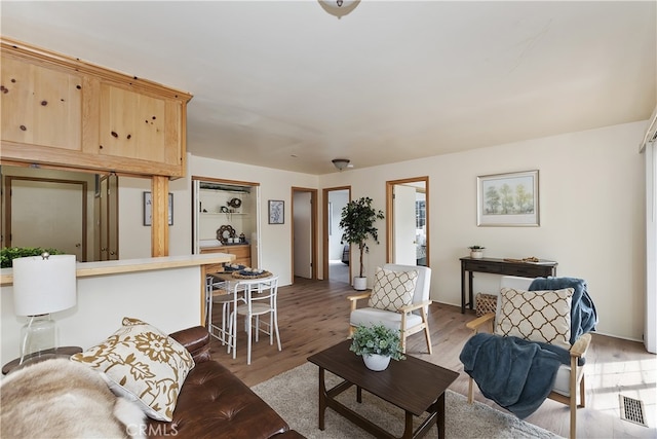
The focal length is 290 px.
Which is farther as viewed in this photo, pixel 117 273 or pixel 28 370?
pixel 117 273

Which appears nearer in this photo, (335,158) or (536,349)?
(536,349)

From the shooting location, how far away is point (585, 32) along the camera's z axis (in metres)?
1.71

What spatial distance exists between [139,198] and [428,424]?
4.21m

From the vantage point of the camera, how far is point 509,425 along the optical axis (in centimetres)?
191

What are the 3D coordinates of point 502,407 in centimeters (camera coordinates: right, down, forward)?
(118, 128, 199)

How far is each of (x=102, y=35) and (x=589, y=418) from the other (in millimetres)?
3955

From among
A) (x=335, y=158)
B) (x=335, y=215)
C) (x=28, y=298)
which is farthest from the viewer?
(x=335, y=215)

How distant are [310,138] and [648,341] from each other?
14.0 feet

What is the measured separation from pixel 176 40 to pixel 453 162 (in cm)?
415

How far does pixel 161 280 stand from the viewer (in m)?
2.30

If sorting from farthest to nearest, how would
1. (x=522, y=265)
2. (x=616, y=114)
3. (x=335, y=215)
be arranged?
1. (x=335, y=215)
2. (x=522, y=265)
3. (x=616, y=114)

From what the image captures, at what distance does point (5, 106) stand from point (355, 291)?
5.04m

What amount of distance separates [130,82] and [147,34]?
2.05 ft

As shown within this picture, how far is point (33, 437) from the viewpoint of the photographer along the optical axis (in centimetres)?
74

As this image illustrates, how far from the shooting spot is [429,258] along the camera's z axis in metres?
5.02

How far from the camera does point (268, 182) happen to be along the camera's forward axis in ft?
19.3

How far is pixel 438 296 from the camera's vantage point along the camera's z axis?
4.90 meters

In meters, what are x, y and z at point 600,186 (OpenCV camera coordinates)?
(3.25, -0.39, 3.50)

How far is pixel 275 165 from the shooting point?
555 cm

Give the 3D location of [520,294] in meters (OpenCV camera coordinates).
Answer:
(1.51, 0.59, 2.29)

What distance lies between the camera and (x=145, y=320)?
87.4 inches

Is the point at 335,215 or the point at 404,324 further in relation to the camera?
the point at 335,215
